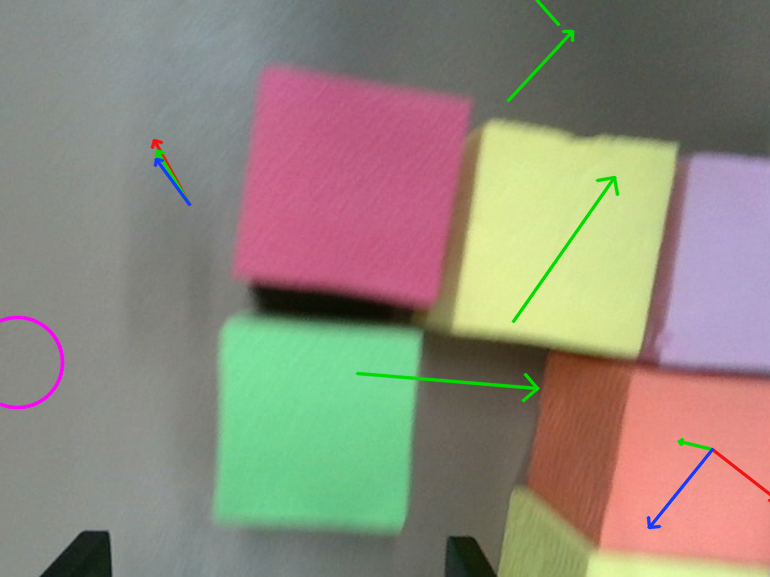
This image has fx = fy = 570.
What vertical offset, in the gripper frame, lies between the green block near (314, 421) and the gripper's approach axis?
Up by 0.04 m.
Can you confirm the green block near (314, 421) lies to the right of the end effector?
Yes.
